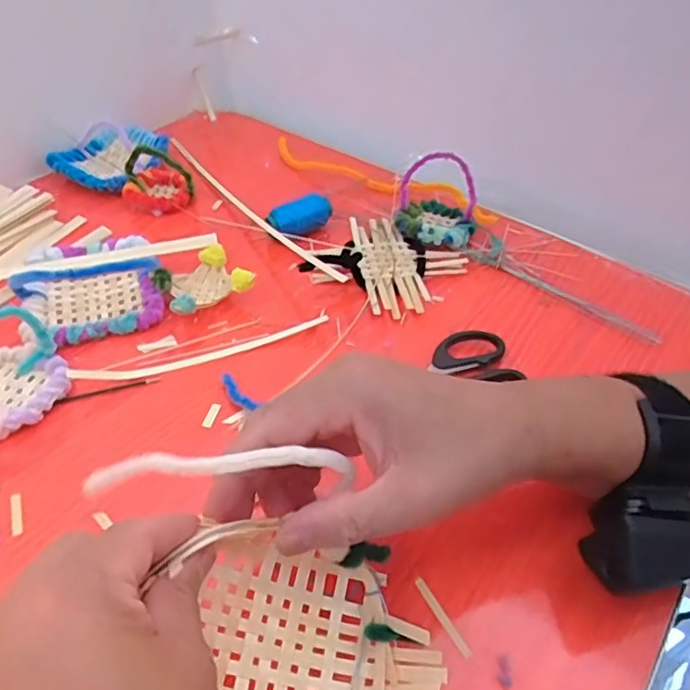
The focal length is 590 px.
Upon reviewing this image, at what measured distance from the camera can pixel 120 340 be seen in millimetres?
403

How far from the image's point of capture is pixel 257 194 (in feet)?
2.068

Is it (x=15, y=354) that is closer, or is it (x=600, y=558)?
(x=600, y=558)

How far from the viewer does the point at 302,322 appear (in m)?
0.421

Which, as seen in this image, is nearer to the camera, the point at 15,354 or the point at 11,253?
the point at 15,354

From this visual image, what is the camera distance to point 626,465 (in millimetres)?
263

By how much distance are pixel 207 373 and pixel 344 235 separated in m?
0.189

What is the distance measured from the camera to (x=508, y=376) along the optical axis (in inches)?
14.96

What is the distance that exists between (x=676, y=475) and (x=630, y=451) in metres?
0.033

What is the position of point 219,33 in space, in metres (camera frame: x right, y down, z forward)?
(-0.135, -0.334, 0.647)

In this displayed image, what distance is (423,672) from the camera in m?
0.233

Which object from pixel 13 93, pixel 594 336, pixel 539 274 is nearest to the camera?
pixel 594 336

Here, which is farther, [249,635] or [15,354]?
[15,354]

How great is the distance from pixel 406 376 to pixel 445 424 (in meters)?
0.026

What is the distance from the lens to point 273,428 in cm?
23.4

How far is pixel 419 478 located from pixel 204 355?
21.6cm

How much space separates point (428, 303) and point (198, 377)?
0.170 m

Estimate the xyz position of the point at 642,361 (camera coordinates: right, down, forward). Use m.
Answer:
(0.211, 0.011, 0.418)

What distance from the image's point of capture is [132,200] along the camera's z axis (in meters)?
0.511

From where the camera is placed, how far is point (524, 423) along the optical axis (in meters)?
0.247

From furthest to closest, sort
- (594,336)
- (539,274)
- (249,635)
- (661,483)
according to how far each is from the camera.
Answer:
(539,274)
(594,336)
(661,483)
(249,635)

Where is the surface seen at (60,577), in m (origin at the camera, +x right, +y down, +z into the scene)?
(-0.081, 0.066, 0.169)

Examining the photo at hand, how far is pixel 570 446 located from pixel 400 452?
0.078m
